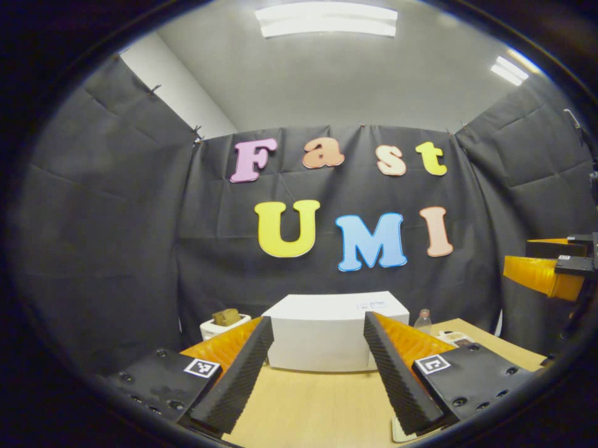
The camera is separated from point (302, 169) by 1170 millimetres.
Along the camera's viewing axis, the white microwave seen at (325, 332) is 492 millimetres out.
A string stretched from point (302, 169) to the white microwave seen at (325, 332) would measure 999 millimetres.
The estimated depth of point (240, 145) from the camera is 1282 millimetres.
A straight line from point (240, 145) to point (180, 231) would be 775 millimetres long.
